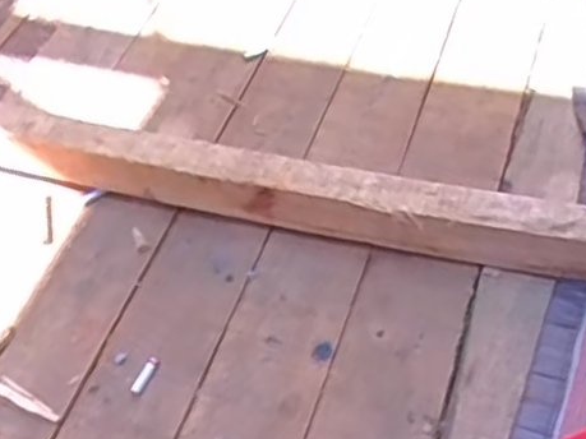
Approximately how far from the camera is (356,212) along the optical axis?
0.668m

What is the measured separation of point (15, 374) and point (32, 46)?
1.316ft

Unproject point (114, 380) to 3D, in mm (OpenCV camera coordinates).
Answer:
(-132, 119, 650)

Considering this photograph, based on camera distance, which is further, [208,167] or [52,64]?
[52,64]

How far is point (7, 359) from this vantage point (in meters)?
0.669

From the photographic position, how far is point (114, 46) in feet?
2.971

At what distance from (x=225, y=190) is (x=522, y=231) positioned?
0.766 feet

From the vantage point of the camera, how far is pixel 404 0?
1.132 metres

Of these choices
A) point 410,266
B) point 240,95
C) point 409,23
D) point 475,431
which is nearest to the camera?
point 475,431

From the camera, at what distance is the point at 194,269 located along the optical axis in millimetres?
716

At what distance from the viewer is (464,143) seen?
760mm

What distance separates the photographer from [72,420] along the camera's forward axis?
63.7 cm

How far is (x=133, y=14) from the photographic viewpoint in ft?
3.045

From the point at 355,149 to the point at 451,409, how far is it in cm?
27.5

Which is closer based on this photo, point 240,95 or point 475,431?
point 475,431

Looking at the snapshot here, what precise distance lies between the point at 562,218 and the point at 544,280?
5.8 cm

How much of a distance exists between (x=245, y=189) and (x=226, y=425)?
0.182 m

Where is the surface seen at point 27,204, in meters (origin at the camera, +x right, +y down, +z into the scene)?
(-0.236, -0.013, 0.780)

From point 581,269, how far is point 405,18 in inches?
24.03

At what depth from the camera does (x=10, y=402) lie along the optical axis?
2.103ft

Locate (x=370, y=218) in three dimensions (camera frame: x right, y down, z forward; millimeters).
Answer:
(60, -1, 666)

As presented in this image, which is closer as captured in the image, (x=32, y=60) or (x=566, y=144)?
(x=566, y=144)

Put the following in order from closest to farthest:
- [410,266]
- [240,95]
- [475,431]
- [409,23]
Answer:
1. [475,431]
2. [410,266]
3. [240,95]
4. [409,23]
